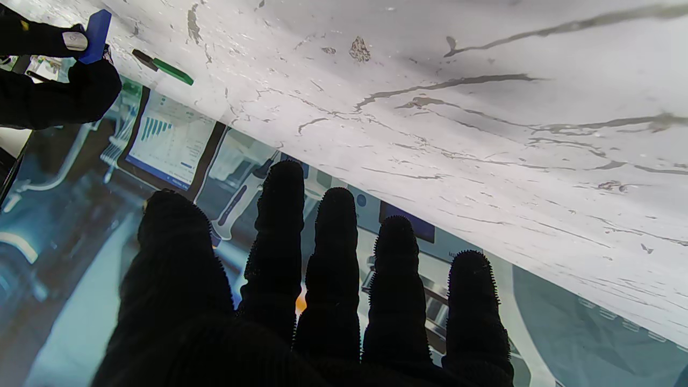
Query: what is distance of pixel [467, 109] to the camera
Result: I'd say 12.2 cm.
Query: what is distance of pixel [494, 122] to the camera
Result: I'd say 12.1 cm.
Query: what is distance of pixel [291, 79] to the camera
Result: I'd say 19.3 cm.
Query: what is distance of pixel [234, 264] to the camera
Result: I'd say 71.9 cm.
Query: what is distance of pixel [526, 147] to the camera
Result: I'd say 12.6 cm.
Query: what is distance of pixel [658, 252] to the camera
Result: I'd say 15.5 cm.
